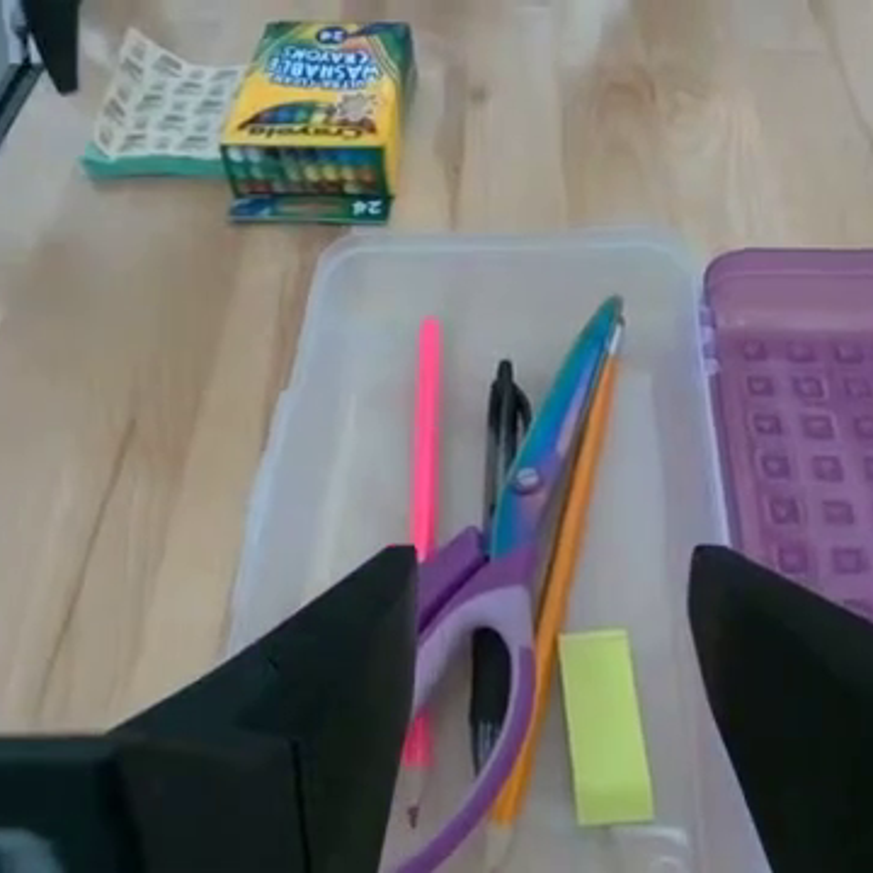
- How far is the pink pen located at (428, 398) from where the fingertips are?
[A] 17.6 cm
[B] 30.0 cm
- A
- How far is the yellow-green crayon box located at (314, 122) from where the fingertips are?
[A] 29.1 cm
[B] 46.9 cm
- A
